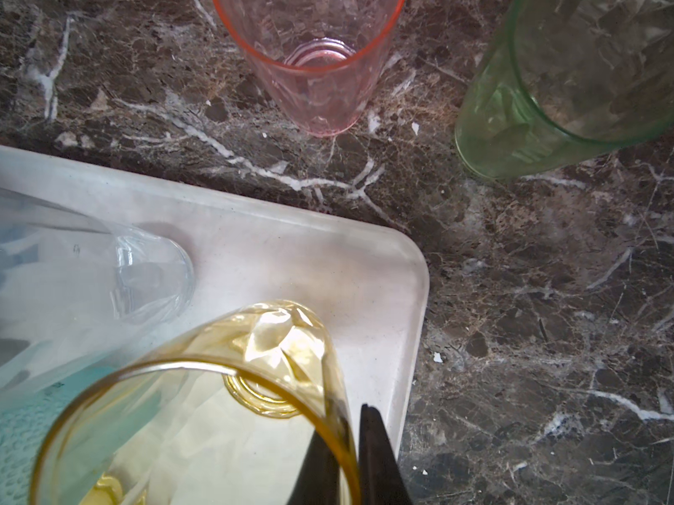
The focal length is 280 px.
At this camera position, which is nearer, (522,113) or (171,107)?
(522,113)

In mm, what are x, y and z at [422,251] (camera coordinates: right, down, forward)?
(62, 0, 206)

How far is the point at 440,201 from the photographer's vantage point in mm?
206

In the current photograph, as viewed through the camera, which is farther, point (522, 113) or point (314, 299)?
point (314, 299)

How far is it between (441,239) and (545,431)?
0.152 metres

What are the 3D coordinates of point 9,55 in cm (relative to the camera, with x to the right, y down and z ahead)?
(-23.7, -13.4, 21.8)

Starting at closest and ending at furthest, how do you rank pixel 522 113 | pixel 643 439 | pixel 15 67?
1. pixel 522 113
2. pixel 643 439
3. pixel 15 67

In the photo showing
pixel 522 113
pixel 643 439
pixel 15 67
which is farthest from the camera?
pixel 15 67

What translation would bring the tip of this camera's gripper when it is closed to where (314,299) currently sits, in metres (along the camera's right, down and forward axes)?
(-0.017, -0.022, 0.110)

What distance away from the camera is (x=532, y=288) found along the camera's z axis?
0.203 meters

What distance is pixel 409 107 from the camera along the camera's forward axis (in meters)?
0.209

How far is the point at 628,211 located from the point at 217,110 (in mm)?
308

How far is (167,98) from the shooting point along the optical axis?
8.43 inches

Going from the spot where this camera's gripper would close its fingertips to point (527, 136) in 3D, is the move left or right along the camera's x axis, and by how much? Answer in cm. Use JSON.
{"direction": "right", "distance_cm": 8.6}

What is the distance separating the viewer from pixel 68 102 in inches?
8.51

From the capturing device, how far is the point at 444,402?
202 millimetres

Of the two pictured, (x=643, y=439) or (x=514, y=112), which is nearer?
(x=514, y=112)

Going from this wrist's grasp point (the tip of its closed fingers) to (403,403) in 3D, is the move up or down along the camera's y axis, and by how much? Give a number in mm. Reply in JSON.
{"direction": "down", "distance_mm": 44}

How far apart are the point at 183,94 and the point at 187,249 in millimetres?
106

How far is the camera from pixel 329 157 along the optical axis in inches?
8.25

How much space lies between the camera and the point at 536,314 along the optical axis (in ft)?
0.662

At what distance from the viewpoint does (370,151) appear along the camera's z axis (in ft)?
0.685

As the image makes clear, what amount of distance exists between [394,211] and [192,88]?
170mm

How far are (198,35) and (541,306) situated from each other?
31.1 cm

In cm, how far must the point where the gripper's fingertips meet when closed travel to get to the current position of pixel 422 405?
13.6

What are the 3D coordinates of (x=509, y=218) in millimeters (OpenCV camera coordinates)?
(126, -23, 204)

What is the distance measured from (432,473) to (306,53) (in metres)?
0.301
